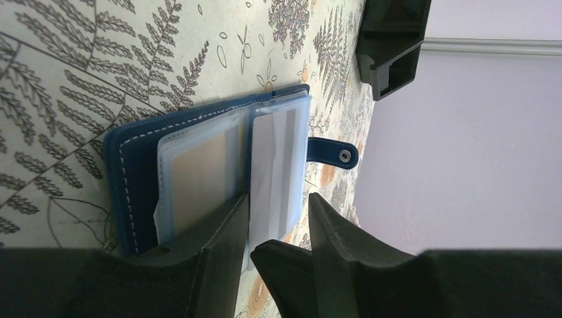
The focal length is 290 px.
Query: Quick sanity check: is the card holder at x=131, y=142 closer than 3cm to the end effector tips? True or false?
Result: false
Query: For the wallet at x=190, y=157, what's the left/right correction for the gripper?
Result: left: 3.2cm
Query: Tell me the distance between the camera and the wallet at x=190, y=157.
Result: 10.5cm
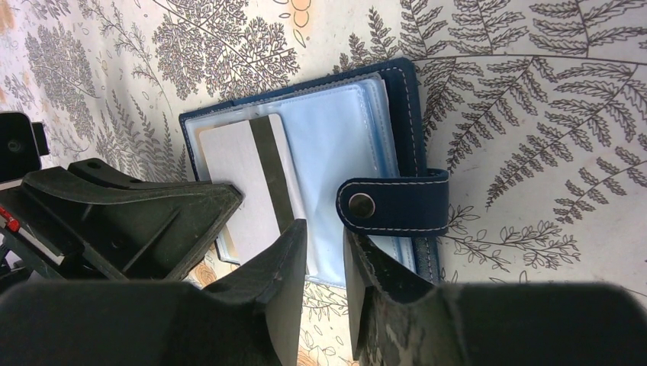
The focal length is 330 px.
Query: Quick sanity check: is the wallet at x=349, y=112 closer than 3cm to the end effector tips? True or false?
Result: false
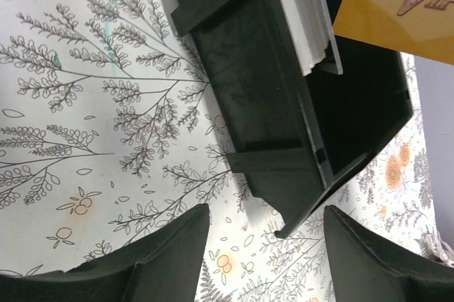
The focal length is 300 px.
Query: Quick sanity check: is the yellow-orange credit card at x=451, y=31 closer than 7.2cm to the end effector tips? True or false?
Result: false
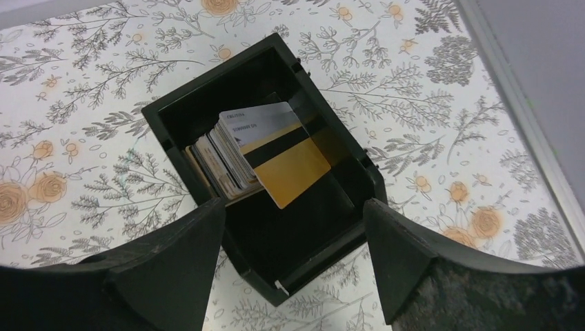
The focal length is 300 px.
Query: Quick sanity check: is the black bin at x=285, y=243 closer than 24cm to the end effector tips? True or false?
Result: true
